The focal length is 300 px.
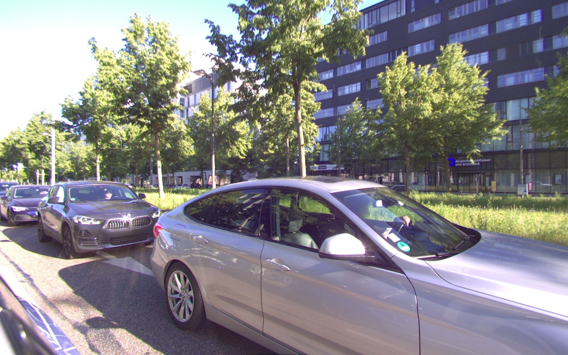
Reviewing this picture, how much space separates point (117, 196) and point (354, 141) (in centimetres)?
2722

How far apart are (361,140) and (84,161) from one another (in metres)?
61.4

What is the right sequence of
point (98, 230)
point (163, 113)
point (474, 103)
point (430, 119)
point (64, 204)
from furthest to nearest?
point (474, 103)
point (430, 119)
point (163, 113)
point (64, 204)
point (98, 230)

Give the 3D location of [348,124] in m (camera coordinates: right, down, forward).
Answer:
(7.81, -5.72, 33.19)

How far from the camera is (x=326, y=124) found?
51.6 meters

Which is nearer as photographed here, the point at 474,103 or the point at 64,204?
the point at 64,204

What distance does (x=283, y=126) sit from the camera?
26637 millimetres

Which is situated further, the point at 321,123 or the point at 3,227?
the point at 321,123

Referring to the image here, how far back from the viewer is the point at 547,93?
75.0ft

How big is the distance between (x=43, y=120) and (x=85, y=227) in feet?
135

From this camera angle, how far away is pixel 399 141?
59.8ft

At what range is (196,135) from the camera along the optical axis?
31.6m

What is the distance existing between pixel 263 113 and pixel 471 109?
20.8m

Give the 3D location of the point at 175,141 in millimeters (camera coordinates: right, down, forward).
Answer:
(-13116, -4329, 37289)

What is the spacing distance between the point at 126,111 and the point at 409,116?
1637 cm

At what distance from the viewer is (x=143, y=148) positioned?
4536 centimetres

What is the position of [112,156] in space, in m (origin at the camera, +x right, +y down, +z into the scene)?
(-28.90, -3.45, 50.96)

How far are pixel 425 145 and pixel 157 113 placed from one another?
22.9 meters

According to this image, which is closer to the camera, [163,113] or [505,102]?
[163,113]

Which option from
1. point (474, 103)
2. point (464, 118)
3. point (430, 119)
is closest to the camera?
point (430, 119)

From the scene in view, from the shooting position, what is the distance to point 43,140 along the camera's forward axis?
34.6m

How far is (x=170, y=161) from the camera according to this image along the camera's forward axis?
40.4 m

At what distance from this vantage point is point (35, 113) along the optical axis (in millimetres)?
36250
